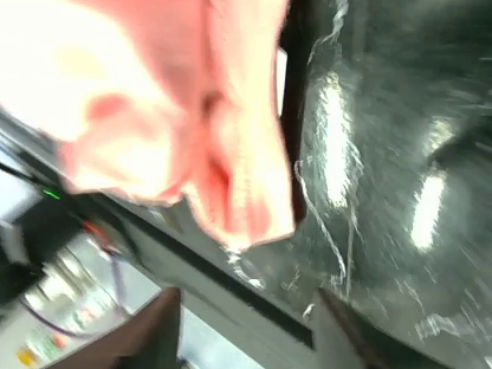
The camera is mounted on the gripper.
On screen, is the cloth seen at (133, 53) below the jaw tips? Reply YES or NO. NO
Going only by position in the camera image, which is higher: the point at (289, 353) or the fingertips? the fingertips
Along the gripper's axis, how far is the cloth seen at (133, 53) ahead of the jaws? roughly 3.3cm
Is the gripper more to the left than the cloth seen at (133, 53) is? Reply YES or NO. NO
